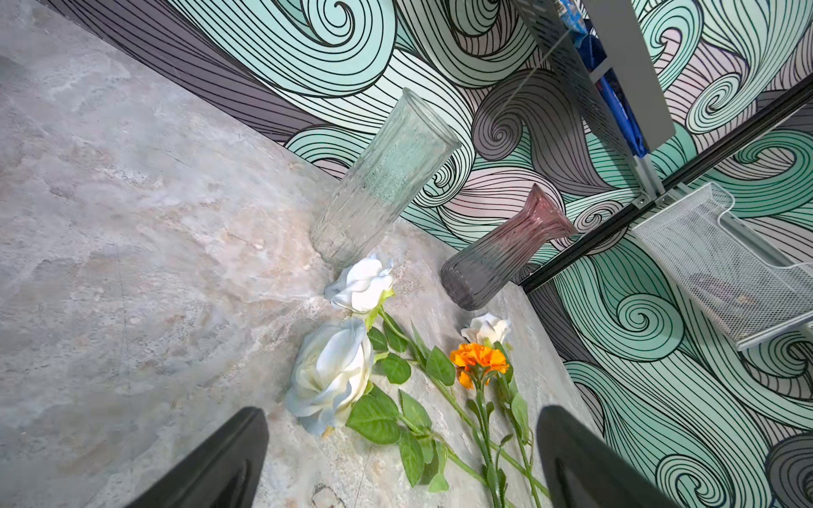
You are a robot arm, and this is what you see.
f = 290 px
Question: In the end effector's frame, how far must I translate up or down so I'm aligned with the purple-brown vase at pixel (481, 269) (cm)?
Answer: Down 14.8 centimetres.

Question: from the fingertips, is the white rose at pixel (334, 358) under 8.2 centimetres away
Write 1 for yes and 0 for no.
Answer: 0

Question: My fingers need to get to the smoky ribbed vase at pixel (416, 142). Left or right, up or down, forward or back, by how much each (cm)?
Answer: Right 1.5 centimetres / up 5.8 centimetres / forward 23.5 centimetres.

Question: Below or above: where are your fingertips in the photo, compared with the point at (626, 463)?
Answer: Above.

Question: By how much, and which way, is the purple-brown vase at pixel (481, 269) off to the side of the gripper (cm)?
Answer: Right 13.8 centimetres.

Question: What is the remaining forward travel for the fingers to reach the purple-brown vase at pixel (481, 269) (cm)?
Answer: 36.9 centimetres.

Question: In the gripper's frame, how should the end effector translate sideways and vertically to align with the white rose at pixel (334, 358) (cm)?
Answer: Left 5.1 centimetres / down 7.6 centimetres.

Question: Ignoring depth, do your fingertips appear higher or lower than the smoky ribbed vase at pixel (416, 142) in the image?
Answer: Lower.

